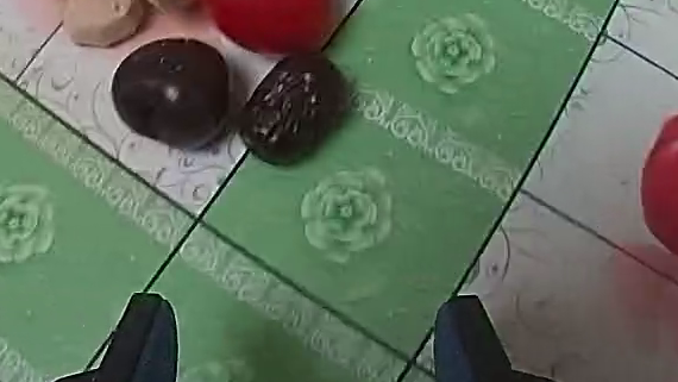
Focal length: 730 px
Prompt: If a cursor moved straight across the picture from left to right, would it pass the dark plum before the dark date?
Options: no | yes
Response: yes

Prompt: Swinging the camera right or left would put the dark plum farther from the centre of view. Which is it?
Options: left | right
Response: right

